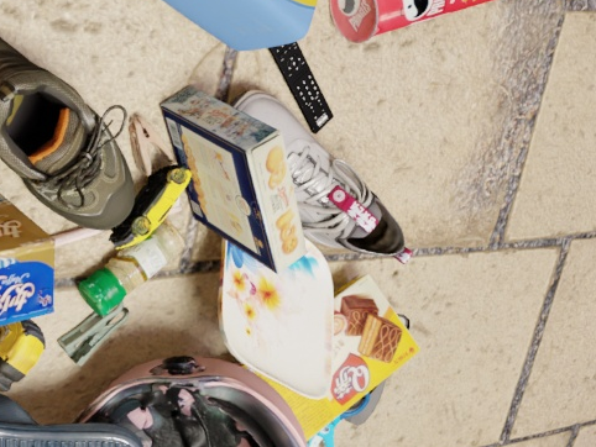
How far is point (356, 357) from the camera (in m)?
1.244
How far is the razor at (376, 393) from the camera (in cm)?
139.2
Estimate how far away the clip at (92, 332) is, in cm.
112.3
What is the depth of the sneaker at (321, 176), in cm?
116.7
